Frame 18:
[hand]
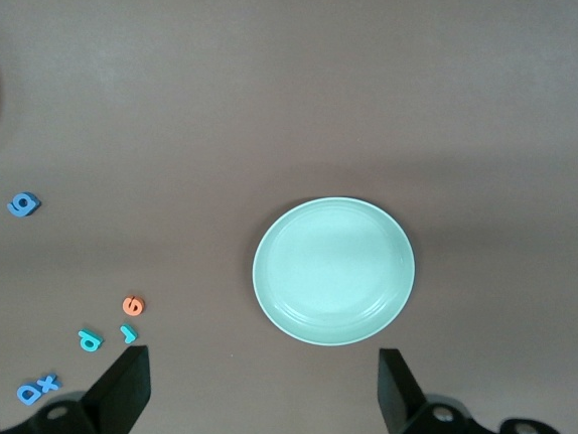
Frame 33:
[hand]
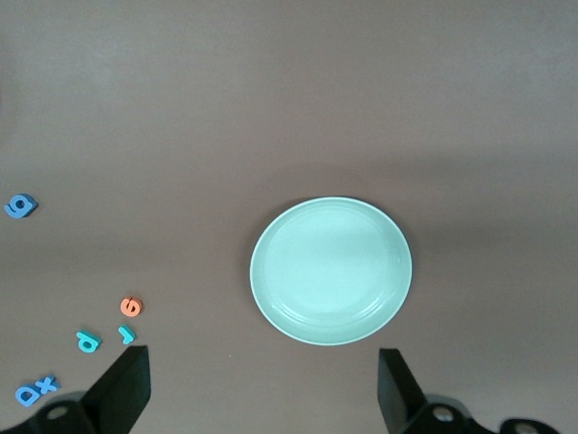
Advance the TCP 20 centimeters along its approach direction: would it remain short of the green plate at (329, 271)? yes
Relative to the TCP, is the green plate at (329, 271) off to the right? yes
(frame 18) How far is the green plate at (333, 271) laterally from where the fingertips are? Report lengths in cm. right by 6.5 centimeters
